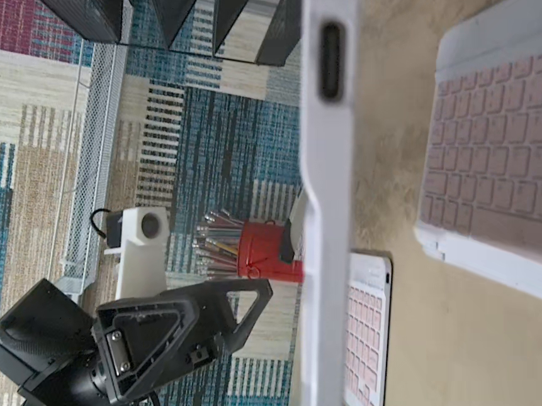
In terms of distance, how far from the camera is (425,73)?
1.184 ft

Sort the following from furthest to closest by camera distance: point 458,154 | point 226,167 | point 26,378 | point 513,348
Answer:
point 226,167, point 26,378, point 458,154, point 513,348

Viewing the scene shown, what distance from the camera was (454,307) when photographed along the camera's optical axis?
0.280 metres

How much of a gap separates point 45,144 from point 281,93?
41.9 cm

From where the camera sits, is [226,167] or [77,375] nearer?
[77,375]

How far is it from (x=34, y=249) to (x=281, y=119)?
0.480 metres

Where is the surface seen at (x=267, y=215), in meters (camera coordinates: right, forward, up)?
(-0.001, 0.827, -0.021)

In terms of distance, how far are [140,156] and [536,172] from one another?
0.695 metres

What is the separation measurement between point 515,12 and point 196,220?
65.2 centimetres

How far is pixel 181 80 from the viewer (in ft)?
2.594

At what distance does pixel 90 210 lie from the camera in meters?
0.751

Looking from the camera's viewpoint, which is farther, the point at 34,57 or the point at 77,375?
the point at 34,57

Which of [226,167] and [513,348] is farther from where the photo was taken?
[226,167]

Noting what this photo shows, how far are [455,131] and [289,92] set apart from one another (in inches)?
21.92

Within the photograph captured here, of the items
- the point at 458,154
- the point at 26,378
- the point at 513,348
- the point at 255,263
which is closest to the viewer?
the point at 513,348

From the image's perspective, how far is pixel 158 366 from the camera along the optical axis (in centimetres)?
31.3

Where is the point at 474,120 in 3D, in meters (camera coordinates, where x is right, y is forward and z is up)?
(0.136, 0.267, 0.052)

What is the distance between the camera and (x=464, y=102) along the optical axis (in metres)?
0.280

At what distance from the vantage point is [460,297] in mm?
275

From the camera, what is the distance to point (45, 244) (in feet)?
2.567

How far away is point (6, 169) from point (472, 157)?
2.493 feet

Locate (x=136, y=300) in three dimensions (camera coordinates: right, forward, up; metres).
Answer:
(-0.097, 0.330, -0.067)

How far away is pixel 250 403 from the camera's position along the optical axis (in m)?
0.852
